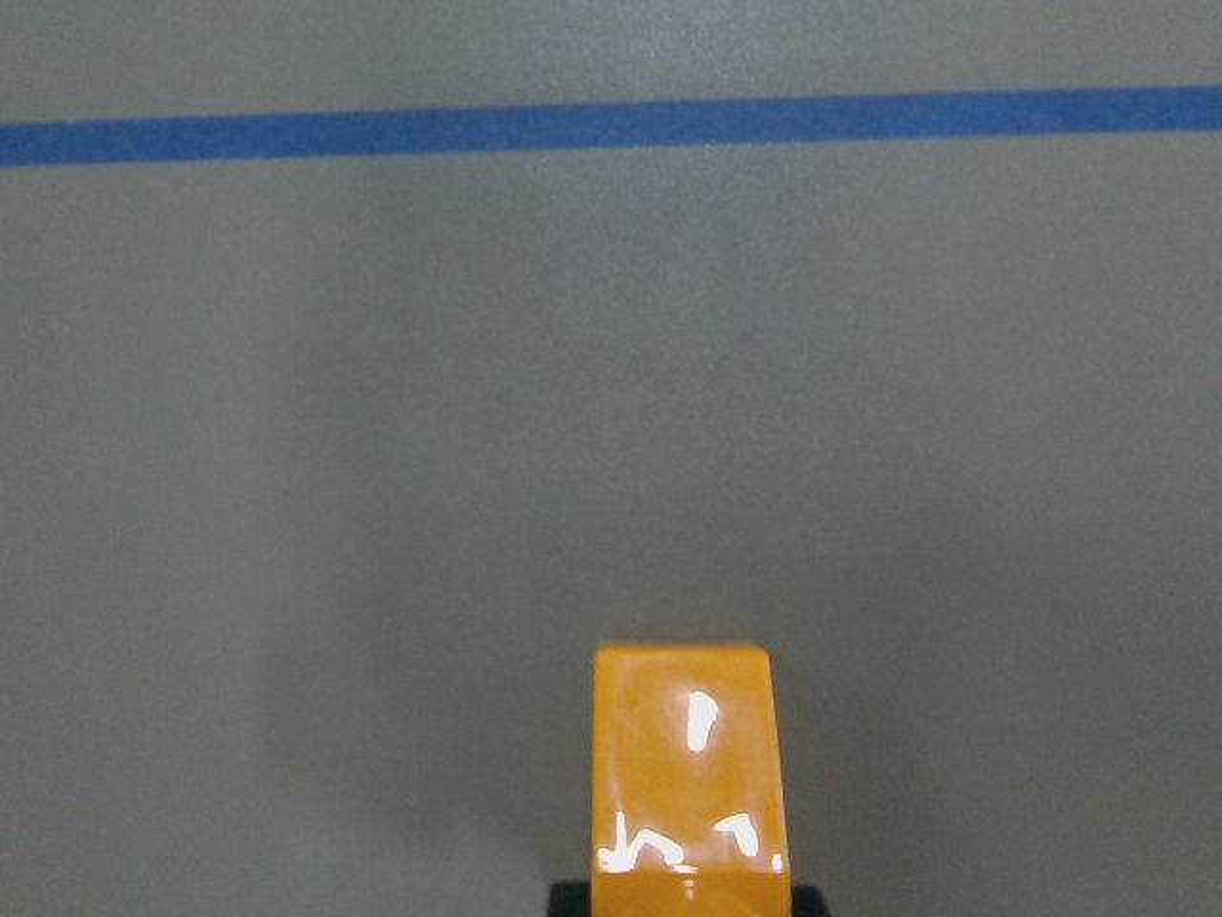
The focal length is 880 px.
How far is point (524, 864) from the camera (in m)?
0.174
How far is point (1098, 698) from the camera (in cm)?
17.4
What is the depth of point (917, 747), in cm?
17.4
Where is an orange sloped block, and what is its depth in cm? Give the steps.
Position in the image: (690, 812)
Opposite edges: (592, 780), (779, 780)
Size in the image = 779 - 592 = 187 px
True size ≈ 2.9 cm
Depth = focal length · true size / size in the image = 880 · 2.9 / 187 = 13.6 cm
